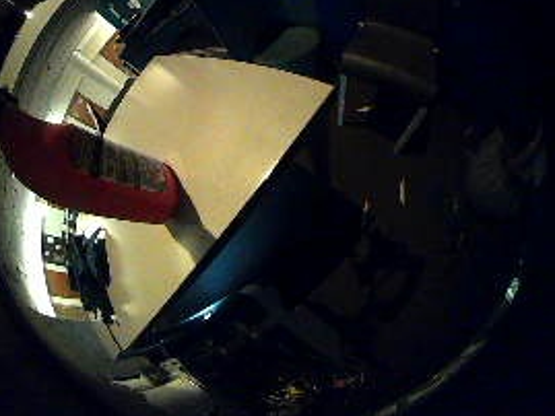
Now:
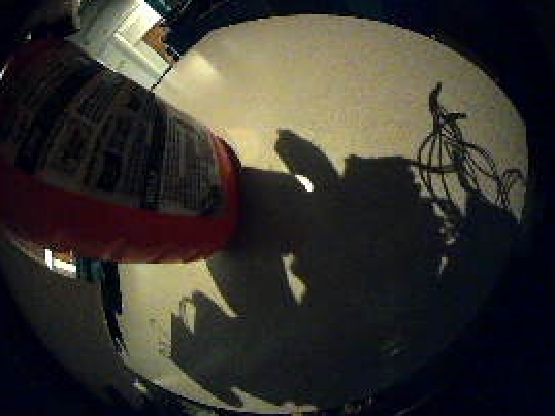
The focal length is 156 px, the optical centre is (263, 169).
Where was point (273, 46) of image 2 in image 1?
[174, 90]
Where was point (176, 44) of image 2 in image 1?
[131, 59]
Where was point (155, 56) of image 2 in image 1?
[114, 70]
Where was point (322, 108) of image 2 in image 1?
[176, 130]
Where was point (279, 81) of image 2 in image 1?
[169, 117]
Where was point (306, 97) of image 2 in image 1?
[173, 126]
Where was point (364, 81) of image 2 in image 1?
[192, 113]
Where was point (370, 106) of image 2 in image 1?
[188, 126]
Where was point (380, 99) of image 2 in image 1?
[192, 122]
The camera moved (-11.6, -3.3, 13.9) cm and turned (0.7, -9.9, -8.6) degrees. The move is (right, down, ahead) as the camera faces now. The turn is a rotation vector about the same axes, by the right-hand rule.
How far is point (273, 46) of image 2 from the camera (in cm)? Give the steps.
In image 1: (174, 90)
Lens distortion: too large to triangulate
Depth ≈ 15.0 cm
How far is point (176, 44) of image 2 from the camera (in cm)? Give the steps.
In image 1: (131, 59)
Lens distortion: too large to triangulate
Depth ≈ 175.8 cm
